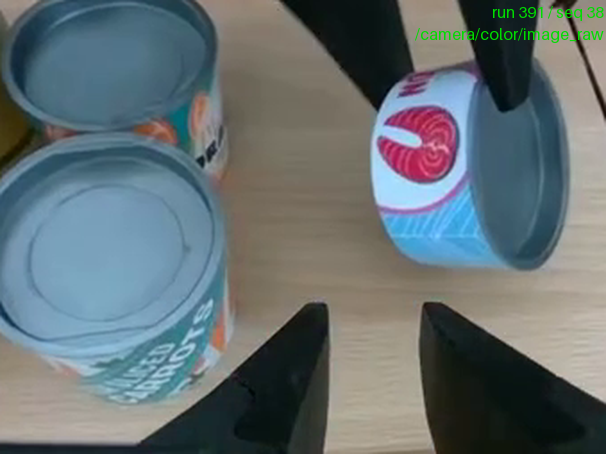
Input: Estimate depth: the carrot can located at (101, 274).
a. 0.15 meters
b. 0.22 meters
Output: a.
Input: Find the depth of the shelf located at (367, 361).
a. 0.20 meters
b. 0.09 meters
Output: a.
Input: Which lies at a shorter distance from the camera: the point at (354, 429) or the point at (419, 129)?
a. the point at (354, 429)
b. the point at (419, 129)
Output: b.
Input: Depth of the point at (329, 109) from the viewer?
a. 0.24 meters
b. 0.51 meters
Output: a.
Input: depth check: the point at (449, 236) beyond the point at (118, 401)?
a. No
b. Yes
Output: a.
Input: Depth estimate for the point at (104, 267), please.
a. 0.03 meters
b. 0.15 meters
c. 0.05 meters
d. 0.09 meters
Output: b.
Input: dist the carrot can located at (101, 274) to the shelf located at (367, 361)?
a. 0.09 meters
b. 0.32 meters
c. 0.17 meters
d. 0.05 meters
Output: a.
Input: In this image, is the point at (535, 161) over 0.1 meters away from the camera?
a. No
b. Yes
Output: b.
